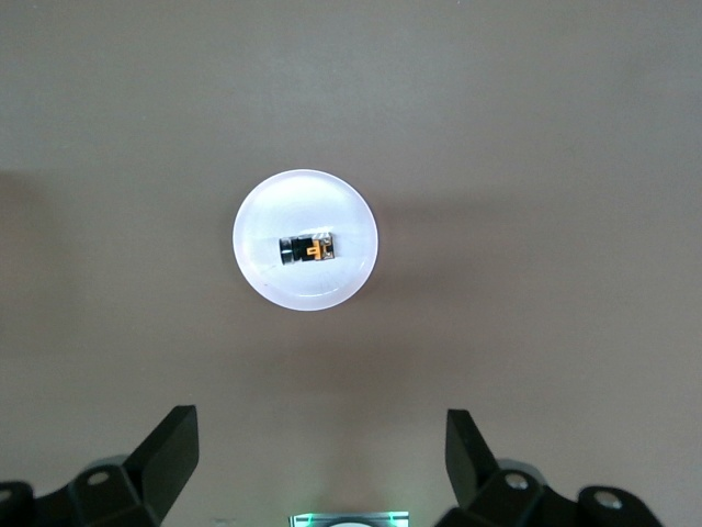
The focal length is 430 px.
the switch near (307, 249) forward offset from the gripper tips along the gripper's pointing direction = 37 centimetres
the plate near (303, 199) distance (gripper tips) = 41 centimetres
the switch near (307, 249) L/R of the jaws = left
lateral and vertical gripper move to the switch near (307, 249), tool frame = left: 4 centimetres, then up: 4 centimetres
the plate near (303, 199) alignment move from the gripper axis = left: 5 centimetres, then up: 10 centimetres
